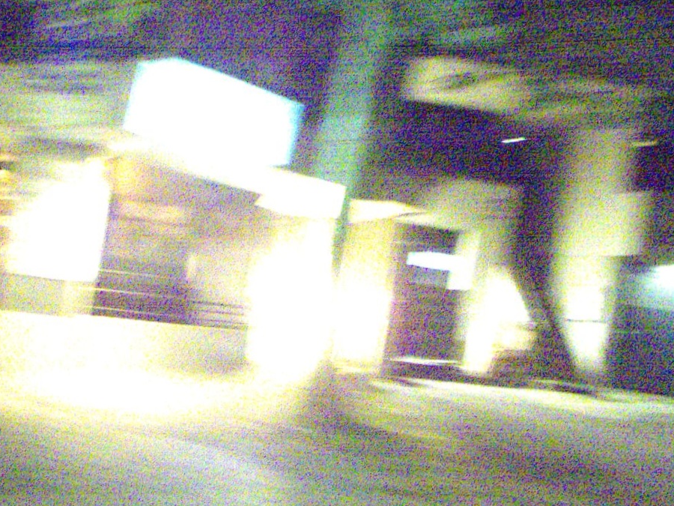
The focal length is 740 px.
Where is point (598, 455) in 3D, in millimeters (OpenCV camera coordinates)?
(3009, 2295, 9212)

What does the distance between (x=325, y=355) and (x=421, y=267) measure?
10.2m

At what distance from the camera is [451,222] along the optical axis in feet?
56.1

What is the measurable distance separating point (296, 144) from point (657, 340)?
9889 millimetres

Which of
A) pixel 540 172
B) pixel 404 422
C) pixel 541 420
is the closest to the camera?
pixel 404 422

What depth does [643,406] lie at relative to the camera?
1394cm

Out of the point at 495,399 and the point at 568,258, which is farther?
the point at 568,258

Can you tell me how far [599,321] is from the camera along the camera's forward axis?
15.2m

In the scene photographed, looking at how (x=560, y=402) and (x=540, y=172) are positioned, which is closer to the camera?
(x=560, y=402)

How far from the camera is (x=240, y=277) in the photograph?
42.3 feet

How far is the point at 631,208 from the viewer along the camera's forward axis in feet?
48.6

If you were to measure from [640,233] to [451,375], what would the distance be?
418 centimetres

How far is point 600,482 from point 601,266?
27.8 ft

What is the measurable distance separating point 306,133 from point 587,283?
9.35 m

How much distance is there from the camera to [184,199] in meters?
13.6

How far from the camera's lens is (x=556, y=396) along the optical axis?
13973mm

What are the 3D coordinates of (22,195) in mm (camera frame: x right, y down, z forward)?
(-3505, -634, 7842)

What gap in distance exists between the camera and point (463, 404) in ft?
38.0

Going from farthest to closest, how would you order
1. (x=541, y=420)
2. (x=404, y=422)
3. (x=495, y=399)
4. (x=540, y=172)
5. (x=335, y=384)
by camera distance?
1. (x=540, y=172)
2. (x=495, y=399)
3. (x=541, y=420)
4. (x=404, y=422)
5. (x=335, y=384)

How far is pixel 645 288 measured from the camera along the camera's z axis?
50.6 feet

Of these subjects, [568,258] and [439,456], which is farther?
[568,258]

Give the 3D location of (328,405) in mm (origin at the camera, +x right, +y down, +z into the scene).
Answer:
(-104, 1466, 7412)

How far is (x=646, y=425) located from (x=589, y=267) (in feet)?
15.0
